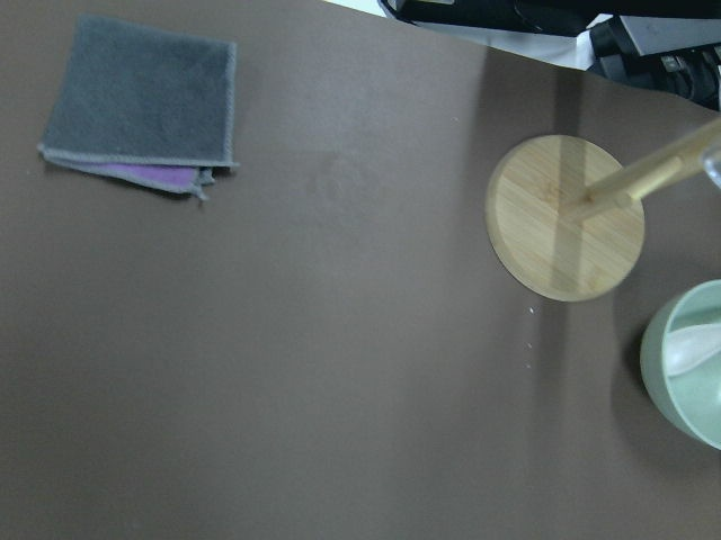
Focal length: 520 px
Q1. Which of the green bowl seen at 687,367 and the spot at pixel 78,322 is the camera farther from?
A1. The green bowl seen at 687,367.

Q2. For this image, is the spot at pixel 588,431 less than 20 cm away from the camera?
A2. Nope.

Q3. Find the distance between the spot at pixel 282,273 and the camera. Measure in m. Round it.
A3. 0.40 m.

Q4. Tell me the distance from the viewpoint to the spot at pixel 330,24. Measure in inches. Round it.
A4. 18 in.

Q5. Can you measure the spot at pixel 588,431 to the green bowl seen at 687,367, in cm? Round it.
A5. 10 cm.

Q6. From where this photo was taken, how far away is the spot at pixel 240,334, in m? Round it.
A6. 0.38 m.

